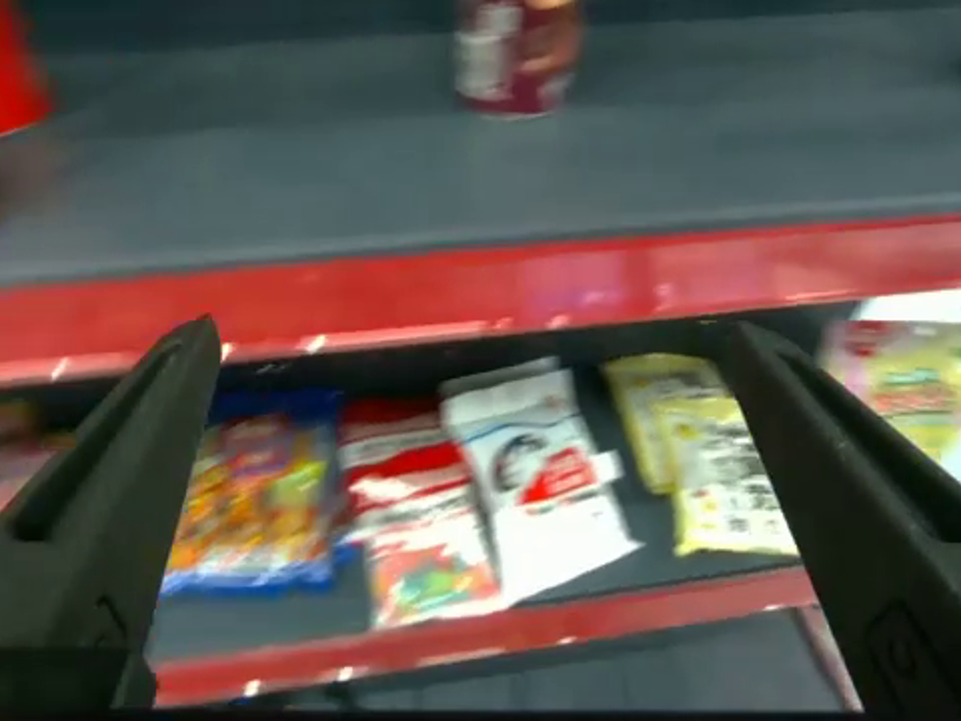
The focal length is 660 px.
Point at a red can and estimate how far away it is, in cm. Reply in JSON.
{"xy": [519, 33], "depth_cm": 36.9}
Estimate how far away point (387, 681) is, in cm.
94.1
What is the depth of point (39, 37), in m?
0.479
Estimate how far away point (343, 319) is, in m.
0.308
